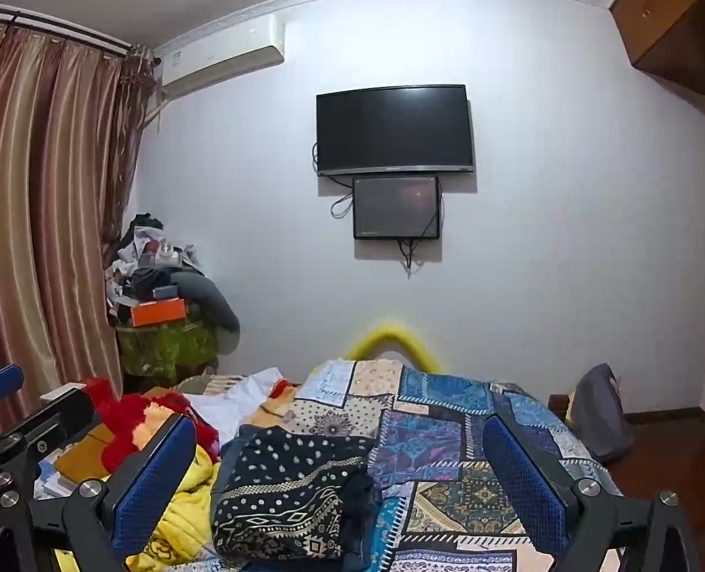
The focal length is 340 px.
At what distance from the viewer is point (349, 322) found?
1665mm

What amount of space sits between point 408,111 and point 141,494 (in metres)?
1.614

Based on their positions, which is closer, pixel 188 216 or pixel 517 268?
pixel 517 268

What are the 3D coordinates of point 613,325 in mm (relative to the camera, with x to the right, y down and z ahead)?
(1312, 169, 1325)

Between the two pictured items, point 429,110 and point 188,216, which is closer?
point 429,110

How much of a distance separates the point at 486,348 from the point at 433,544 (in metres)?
1.294

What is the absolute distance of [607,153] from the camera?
1232mm

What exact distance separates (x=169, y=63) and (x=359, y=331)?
202.3 cm

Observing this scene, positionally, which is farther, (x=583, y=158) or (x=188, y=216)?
(x=188, y=216)

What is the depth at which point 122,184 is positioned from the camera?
1693 mm

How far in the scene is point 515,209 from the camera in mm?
1401

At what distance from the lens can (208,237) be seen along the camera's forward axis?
5.898 feet

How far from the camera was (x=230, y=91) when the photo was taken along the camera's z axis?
65.08 inches

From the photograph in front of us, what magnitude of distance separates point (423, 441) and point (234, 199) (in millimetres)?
1573

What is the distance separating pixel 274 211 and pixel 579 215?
1.516m

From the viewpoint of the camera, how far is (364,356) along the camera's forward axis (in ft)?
5.411

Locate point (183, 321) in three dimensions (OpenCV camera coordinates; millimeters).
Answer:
(-846, 167, 1542)

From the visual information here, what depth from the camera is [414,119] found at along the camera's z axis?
4.564 feet

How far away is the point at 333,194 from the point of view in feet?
5.261

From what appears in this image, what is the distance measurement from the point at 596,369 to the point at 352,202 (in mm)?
1454

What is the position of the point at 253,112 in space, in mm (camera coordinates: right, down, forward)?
(-534, -966, 1641)
